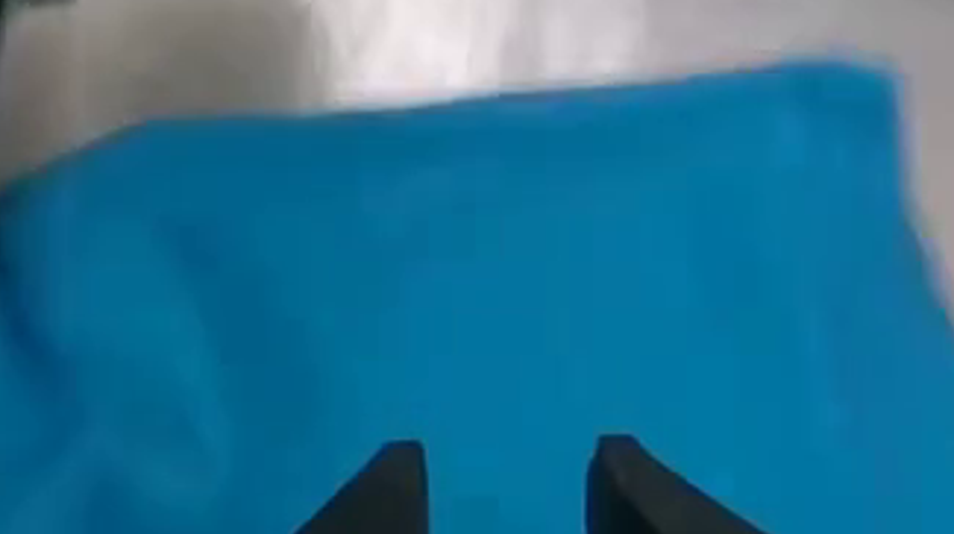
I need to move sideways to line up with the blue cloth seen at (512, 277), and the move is 1.4 centimeters right.
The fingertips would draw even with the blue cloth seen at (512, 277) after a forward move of 11.5 centimeters.
